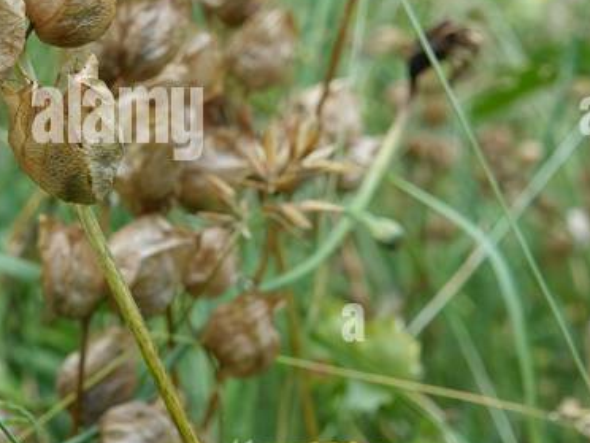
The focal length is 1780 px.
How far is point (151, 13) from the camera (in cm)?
20.7
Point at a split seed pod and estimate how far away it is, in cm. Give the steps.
Location: (67, 135)
Edges: (51, 86), (88, 207)
Span in pixels = √((88 − 51)² + (207 − 86)²) = 127 px
Actual span ≈ 1.1 cm
Depth = focal length × actual span / span in pixels = 1780 × 1.1 / 127 = 15.4 cm
